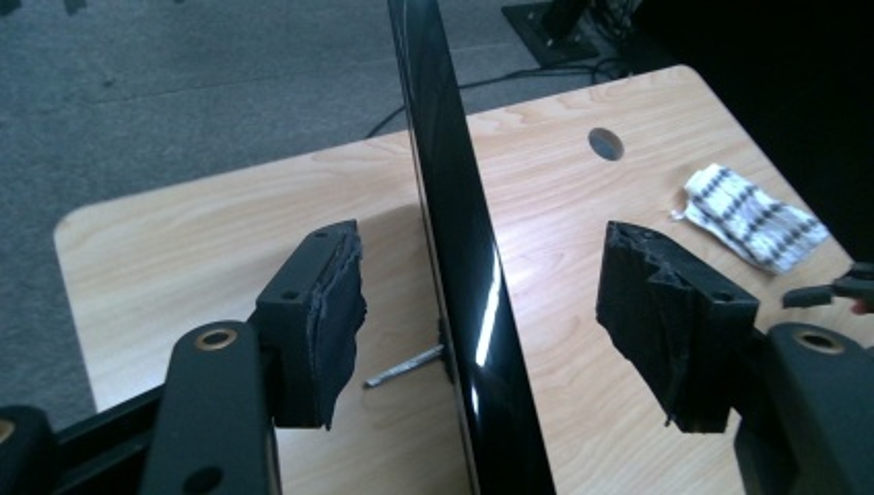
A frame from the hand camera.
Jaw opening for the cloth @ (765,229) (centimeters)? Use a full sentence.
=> For the cloth @ (765,229), the width is 7.1 cm.
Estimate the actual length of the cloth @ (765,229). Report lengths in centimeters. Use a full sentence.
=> The true length of the cloth @ (765,229), not its pixel size, is 14.6 cm.
